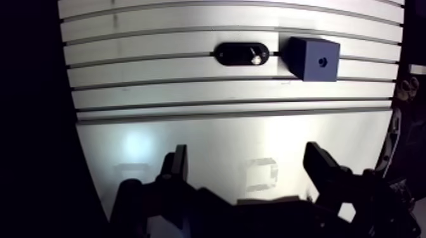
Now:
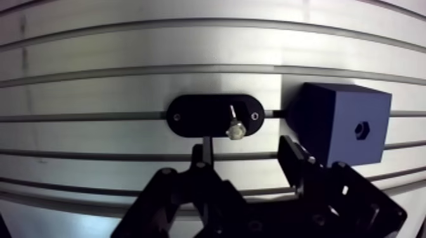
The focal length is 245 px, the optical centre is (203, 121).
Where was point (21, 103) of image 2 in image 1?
[110, 51]
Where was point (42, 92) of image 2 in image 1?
[129, 42]
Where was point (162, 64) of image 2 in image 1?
[212, 25]
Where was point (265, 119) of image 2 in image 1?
[269, 57]
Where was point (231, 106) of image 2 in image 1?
[251, 48]
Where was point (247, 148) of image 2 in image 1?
[260, 73]
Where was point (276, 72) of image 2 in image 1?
[275, 30]
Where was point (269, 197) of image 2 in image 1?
[272, 105]
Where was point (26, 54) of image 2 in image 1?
[116, 18]
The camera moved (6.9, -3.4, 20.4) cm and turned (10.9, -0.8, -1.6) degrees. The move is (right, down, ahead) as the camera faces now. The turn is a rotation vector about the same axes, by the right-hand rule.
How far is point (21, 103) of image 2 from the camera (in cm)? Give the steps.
Same point in image 1: (110, 51)
Lens distortion: too large to triangulate
Depth by eye ≈ 25.6 cm
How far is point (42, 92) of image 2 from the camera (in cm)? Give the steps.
Same point in image 1: (129, 42)
Lens distortion: too large to triangulate
Depth by eye ≈ 25.3 cm
